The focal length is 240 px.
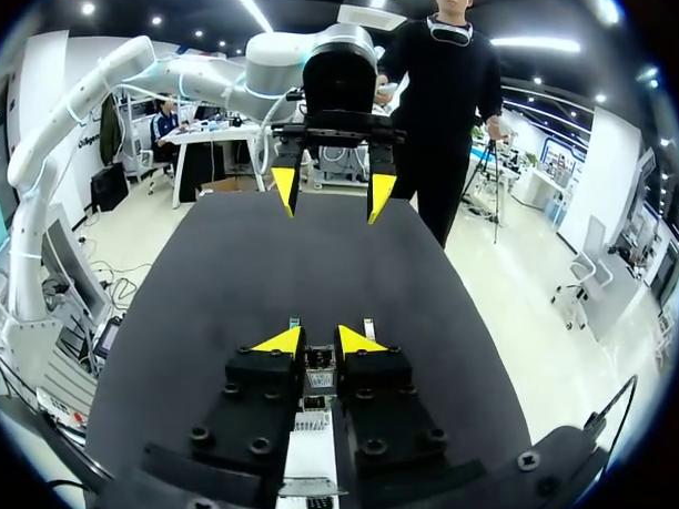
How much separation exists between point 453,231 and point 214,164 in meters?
2.532

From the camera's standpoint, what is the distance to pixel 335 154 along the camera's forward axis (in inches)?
92.66

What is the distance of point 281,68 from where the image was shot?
265 mm

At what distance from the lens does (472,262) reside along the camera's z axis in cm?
183.7

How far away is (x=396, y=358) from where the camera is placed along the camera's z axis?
0.082 m

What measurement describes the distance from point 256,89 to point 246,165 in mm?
2915

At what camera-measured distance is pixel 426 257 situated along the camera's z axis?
1.655 ft

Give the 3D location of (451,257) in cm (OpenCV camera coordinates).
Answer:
(95.5, 3.6, 185.4)

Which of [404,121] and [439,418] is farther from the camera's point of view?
[404,121]

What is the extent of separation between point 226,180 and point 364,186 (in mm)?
1502

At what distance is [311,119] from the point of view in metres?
0.206

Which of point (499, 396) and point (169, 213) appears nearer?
point (499, 396)

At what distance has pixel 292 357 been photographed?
0.082m

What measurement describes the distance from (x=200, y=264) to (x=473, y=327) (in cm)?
54.1

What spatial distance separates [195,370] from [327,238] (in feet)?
1.242

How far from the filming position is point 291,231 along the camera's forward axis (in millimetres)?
535

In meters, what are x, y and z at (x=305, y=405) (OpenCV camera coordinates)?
(-0.019, 0.092, 0.120)

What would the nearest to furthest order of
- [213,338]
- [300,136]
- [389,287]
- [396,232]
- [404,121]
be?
1. [300,136]
2. [213,338]
3. [389,287]
4. [396,232]
5. [404,121]

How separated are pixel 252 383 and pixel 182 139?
2.322 metres

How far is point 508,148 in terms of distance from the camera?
7.309ft

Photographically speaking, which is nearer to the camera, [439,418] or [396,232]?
[439,418]

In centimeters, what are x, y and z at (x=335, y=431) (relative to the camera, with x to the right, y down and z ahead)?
(-0.2, 21.8, 22.7)

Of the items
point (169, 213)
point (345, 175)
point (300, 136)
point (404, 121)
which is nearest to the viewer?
point (300, 136)
